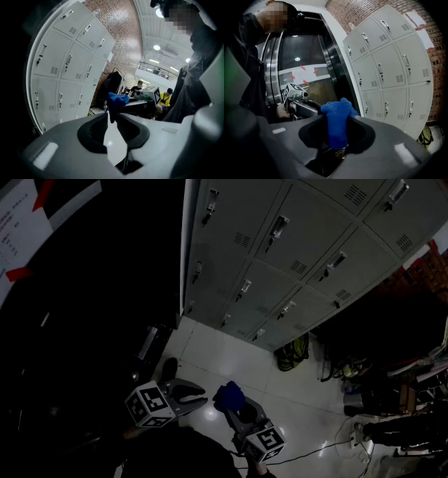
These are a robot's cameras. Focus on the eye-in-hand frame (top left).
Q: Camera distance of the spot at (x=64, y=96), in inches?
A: The spot at (x=64, y=96) sits about 19.1 in away.
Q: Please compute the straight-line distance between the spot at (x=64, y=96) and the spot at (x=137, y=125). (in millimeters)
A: Just about 737 mm.
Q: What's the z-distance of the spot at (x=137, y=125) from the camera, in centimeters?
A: It's 5.3 cm away.
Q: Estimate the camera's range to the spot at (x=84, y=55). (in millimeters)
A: 508 mm.
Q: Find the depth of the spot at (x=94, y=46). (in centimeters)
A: Roughly 53.4 cm.
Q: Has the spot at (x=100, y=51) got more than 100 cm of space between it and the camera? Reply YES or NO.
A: NO
